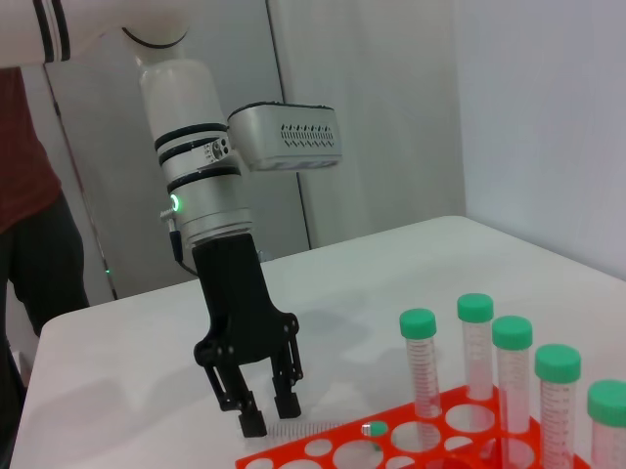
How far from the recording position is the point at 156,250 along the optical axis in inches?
93.78

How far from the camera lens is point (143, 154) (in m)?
2.25

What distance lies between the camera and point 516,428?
352 millimetres

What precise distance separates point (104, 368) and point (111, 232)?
179.4 centimetres

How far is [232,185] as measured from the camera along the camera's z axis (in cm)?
44.4

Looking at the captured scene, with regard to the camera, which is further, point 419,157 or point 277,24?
point 277,24

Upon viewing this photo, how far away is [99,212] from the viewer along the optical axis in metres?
2.26

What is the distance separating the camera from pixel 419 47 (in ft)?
4.25

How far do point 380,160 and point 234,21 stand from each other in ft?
3.24

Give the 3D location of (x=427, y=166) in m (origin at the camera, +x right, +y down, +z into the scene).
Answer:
(0.253, -0.162, 1.384)

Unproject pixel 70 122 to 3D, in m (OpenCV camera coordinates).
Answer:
(-0.887, -0.405, 2.132)

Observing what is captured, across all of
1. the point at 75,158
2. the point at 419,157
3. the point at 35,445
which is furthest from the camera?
the point at 75,158

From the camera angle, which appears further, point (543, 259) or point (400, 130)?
point (400, 130)

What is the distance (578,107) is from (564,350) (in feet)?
1.43

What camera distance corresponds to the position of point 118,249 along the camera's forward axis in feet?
7.65

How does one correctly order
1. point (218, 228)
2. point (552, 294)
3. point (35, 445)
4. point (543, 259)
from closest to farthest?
point (218, 228) → point (35, 445) → point (552, 294) → point (543, 259)

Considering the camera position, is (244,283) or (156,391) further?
(156,391)

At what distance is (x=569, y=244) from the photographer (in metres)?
0.72

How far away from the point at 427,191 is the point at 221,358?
105.7 centimetres

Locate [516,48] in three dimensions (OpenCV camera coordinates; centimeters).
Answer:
(23.8, -22.7, 72.3)

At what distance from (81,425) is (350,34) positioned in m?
1.34

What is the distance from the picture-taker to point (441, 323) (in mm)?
610

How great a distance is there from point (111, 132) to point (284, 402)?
6.339ft
